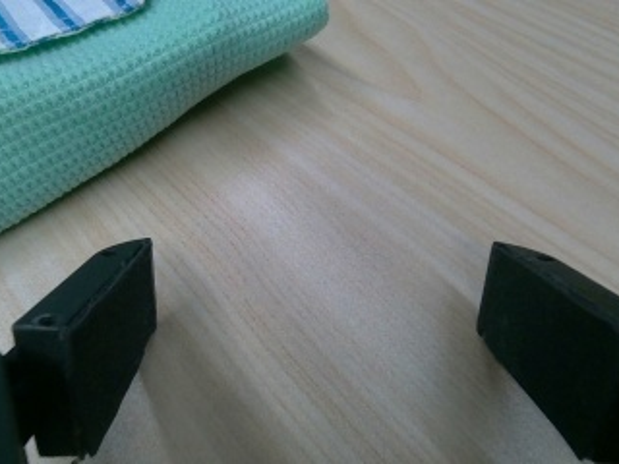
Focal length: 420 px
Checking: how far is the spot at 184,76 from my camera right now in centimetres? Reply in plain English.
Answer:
Seen from the camera, the spot at 184,76 lies at a depth of 12 cm.
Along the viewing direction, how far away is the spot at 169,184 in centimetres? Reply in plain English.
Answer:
From where the picture was taken, the spot at 169,184 is about 12 cm away.
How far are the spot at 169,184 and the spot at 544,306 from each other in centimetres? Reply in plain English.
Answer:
A straight line from the spot at 169,184 to the spot at 544,306 would be 10 cm long.
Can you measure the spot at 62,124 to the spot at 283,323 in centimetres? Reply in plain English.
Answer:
distance from the spot at 62,124 to the spot at 283,323 is roughly 8 cm
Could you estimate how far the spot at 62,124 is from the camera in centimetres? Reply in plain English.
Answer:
The distance from the camera to the spot at 62,124 is 11 cm.
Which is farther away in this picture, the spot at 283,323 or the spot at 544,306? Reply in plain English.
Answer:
For the spot at 283,323 versus the spot at 544,306, the deeper object is the spot at 283,323.
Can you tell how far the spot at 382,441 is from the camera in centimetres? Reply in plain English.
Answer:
The depth of the spot at 382,441 is 9 cm.
